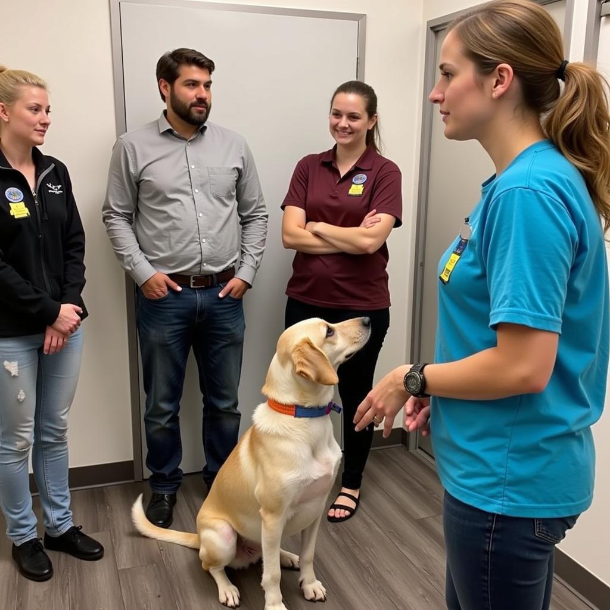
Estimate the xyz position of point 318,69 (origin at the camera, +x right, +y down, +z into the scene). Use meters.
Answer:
(0.07, -1.20, 3.07)

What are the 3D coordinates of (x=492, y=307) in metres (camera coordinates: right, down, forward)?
(0.30, 0.00, 0.95)

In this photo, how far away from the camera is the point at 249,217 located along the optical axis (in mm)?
2887

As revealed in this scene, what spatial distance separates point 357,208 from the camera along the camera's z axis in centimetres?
271

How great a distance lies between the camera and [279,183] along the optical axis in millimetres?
3135

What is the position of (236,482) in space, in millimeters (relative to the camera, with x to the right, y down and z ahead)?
(-246, 633, 2143)

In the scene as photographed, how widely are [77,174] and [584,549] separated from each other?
2.68 m

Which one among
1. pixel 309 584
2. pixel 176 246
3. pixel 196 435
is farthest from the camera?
pixel 196 435

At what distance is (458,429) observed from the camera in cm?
109

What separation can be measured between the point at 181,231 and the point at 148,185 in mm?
248

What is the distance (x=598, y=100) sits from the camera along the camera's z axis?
1.01 metres

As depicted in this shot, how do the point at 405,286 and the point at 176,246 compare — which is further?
the point at 405,286

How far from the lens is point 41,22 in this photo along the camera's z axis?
262 centimetres

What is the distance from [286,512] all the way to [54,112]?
2.02m

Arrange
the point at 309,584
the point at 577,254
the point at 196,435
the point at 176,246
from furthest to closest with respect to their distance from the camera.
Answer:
the point at 196,435 → the point at 176,246 → the point at 309,584 → the point at 577,254

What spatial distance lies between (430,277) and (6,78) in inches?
88.9

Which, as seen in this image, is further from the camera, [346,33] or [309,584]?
[346,33]

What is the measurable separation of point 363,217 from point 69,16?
158 centimetres

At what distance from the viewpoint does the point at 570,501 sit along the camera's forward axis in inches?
40.7

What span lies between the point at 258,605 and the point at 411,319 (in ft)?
6.00

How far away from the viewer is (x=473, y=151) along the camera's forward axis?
115 inches

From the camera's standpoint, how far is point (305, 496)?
2.06m

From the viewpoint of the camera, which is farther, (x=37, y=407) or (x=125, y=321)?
(x=125, y=321)
